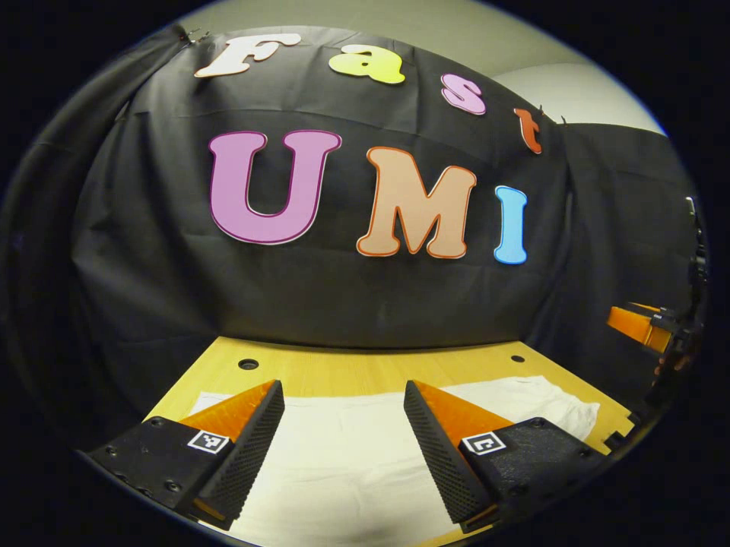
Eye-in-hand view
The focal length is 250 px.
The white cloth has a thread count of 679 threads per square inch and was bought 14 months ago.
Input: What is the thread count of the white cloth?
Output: 679 threads per square inch
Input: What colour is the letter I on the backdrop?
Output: Light blue
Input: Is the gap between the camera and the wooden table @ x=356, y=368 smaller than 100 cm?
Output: yes
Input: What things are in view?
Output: Gripper fingers, wooden table, white cloth, black curtain, colourful letters
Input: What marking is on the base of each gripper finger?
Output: A square black-and-white marker
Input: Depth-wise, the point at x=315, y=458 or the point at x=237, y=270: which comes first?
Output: Should be the point at x=315, y=458.
